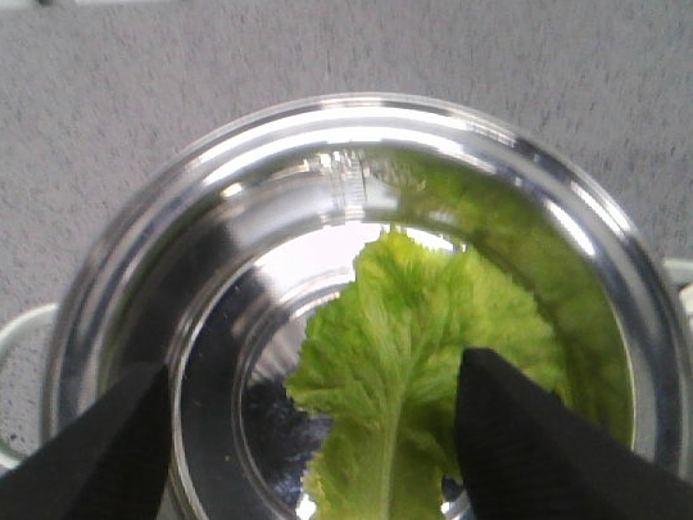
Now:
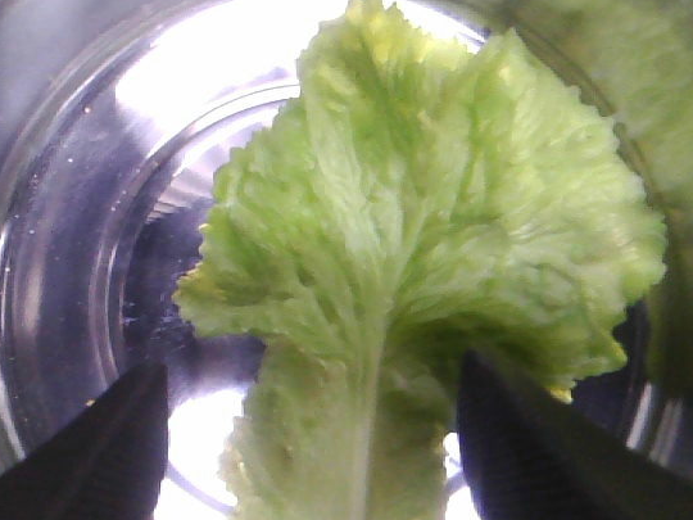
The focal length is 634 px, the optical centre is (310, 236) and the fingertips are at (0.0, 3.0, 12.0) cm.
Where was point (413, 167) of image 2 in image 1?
[418, 316]
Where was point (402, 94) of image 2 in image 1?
[412, 278]
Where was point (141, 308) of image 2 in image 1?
[261, 399]
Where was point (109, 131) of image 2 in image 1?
[247, 299]
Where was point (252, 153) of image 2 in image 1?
[327, 310]
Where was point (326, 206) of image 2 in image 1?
[369, 337]
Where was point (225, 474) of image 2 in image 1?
[308, 489]
